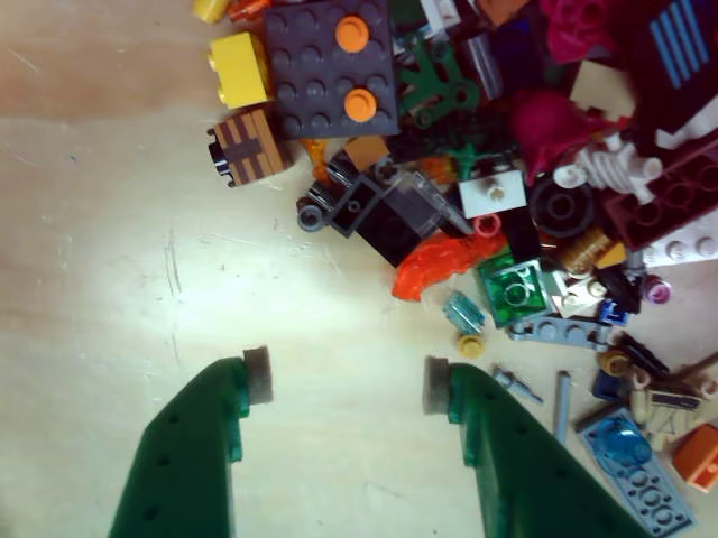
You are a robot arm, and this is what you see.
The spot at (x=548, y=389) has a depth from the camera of 7.6 inches.
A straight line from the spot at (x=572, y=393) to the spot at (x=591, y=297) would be 2.2 inches long.
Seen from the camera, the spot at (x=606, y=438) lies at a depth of 7.6 inches.
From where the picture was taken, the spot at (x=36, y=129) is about 6.9 inches away.
